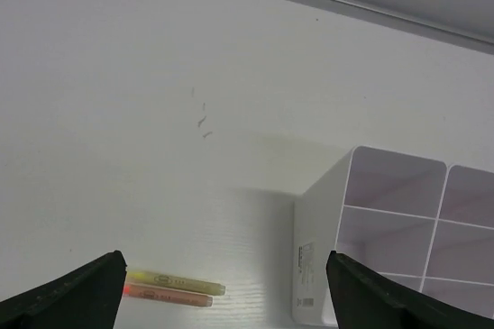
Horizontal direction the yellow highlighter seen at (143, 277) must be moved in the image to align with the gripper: right.
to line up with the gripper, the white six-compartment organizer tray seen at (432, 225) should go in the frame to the left.
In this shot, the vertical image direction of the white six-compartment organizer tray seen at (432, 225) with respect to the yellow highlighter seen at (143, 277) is up.
